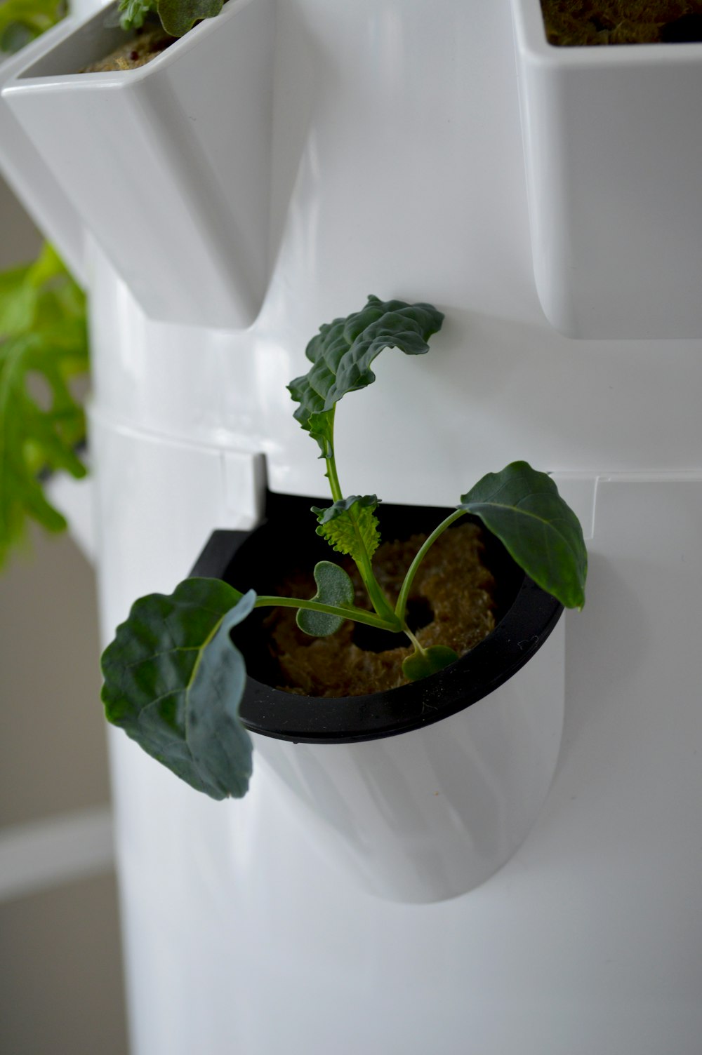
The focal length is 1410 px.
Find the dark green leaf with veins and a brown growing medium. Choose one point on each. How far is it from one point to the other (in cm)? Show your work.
Dark green leaf with veins: pixel (184, 682), depth ≈ 21.3 cm
Brown growing medium: pixel (429, 597), depth ≈ 25.9 cm
Offset in the image plane ≈ 4.1 cm
Depth offset = 25.9 − 21.3 = 4.6 cm
Straight-line distance = √(offset in the image plane² + depth offset²) = √(4.1² + 4.6²) = 6.2 cm
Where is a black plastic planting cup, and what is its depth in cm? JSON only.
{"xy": [391, 705], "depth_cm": 22.3}
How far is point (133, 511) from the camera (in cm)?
28.9
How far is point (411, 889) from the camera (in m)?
0.247
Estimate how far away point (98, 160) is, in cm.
24.0
